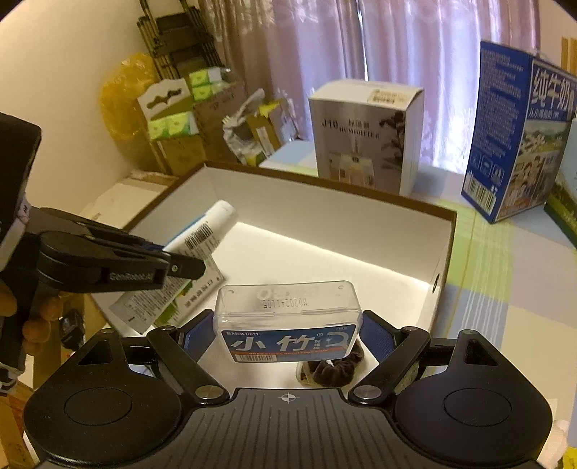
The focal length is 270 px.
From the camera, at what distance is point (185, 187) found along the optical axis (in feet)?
1.18

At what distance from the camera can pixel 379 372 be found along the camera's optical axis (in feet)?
0.22

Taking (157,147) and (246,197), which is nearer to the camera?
(246,197)

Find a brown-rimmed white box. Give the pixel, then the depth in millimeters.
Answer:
(444,230), 235 millimeters

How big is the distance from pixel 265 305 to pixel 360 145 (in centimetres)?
27.8

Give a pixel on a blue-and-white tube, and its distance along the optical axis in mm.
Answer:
(205, 230), 226 mm

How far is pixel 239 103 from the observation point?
1147mm

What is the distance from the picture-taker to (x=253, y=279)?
1.171 feet

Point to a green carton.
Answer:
[174, 299]

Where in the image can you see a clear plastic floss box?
(289, 317)

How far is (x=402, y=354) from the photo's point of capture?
75mm

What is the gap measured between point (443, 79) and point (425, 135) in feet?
1.07

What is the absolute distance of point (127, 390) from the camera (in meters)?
0.05

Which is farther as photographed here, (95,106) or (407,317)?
(95,106)

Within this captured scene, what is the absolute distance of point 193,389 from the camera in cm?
5.8

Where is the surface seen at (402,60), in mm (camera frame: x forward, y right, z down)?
(967, 541, -901)

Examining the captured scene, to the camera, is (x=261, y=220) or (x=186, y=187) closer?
(x=186, y=187)

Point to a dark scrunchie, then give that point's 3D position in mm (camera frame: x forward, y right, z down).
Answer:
(331, 372), at (226, 39, 111)

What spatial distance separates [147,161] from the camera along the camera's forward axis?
4.443ft

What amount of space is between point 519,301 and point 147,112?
58.92 inches

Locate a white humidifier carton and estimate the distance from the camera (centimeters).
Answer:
(364, 134), 31.2 centimeters

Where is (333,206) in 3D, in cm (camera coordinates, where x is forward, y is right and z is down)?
(30.2, 5.0, -4.9)

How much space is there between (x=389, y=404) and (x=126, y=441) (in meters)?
0.06
